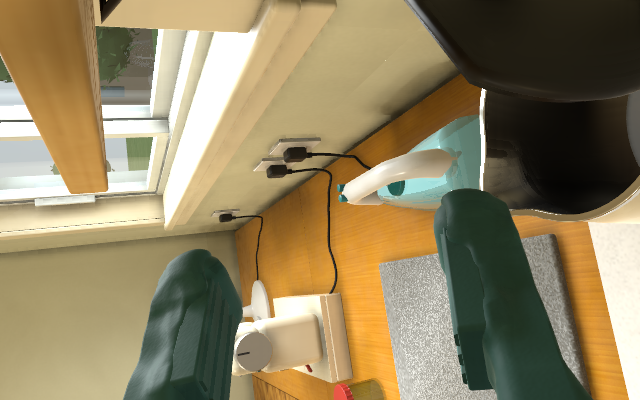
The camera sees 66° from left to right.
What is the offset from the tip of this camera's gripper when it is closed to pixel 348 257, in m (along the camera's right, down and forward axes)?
(0.059, 0.111, 0.965)

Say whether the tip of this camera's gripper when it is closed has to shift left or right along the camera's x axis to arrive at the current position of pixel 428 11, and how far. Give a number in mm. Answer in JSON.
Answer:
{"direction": "right", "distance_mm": 36}

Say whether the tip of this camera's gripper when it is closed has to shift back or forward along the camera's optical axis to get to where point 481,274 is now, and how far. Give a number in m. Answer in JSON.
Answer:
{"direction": "back", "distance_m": 0.030}

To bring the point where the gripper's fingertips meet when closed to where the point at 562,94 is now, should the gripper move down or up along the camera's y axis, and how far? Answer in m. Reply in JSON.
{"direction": "up", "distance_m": 0.048}

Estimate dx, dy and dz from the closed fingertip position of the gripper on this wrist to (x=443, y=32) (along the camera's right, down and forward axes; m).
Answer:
(0.039, -0.072, 0.048)

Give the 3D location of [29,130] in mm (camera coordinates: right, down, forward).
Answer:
(-558, -134, 954)

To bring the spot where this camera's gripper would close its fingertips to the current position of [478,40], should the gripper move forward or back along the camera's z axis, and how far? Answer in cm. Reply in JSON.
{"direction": "forward", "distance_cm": 4.2}

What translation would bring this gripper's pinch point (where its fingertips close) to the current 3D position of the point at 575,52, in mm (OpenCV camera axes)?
(81, -63, 41)

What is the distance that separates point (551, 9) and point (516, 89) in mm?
42

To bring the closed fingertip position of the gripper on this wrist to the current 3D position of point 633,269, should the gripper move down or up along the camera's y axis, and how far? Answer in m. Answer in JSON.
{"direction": "down", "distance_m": 0.048}

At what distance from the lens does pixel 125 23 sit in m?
0.445

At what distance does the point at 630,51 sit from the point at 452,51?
61 mm

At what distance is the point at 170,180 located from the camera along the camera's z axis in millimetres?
1335

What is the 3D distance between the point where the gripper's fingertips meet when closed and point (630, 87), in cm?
11.7

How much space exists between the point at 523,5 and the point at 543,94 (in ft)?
0.132

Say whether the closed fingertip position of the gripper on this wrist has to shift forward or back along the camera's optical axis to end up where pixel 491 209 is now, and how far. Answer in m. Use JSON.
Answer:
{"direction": "back", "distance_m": 0.019}

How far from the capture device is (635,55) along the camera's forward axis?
0.168 meters

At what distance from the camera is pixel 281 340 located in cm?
107.8

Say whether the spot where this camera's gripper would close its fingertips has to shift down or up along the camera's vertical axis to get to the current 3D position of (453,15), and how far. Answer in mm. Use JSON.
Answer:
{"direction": "up", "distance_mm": 79}

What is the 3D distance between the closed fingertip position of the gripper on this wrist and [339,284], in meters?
1.039
